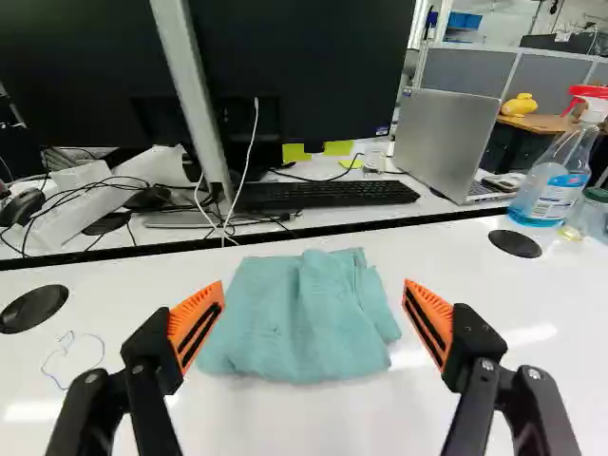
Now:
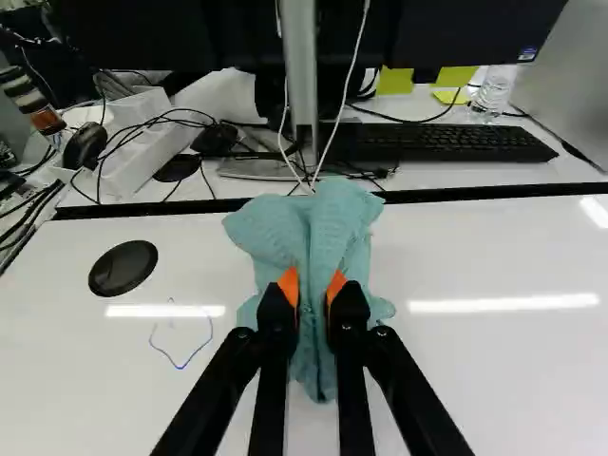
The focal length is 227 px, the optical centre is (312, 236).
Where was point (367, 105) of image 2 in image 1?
[287, 171]
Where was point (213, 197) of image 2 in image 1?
[133, 244]
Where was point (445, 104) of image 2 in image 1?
[346, 168]
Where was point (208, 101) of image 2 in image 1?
[145, 170]
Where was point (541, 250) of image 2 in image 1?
[403, 262]
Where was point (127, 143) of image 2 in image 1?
[62, 205]
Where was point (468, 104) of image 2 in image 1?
[363, 167]
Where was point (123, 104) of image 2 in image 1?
[65, 173]
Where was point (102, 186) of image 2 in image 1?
[29, 241]
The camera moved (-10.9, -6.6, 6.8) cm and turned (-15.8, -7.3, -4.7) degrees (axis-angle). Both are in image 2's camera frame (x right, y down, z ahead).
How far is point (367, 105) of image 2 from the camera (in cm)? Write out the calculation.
Match in image 1: (287, 171)
Lens distortion: small
Without the rotation = (287, 171) rotated by (15.8, 7.3, 4.7) degrees = (324, 95)
Shift in x = 324 − 367 = -43 px
Pixels from centre = 324 − 312 = 12 px
Depth = (focal length × move right − pixels from centre × move ahead) ÷ shift = (227 × (-10.9) − 12 × 6.8) ÷ (-43) = (-2474.3 − 81.6) ÷ (-43) = -2555.9 ÷ (-43) = 59.4 cm
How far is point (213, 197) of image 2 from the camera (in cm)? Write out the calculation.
Match in image 1: (133, 244)
Lens distortion: small
Without the rotation = (133, 244) rotated by (15.8, 7.3, 4.7) degrees = (173, 169)
Shift in x = 173 − 213 = -40 px
Pixels from centre = 173 − 312 = -139 px
Depth = (focal length × move right − pixels from centre × move ahead) ÷ shift = (227 × (-10.9) − (-139) × 6.8) ÷ (-40) = (-2474.3 − (-945.2)) ÷ (-40) = -1529.1 ÷ (-40) = 38.2 cm
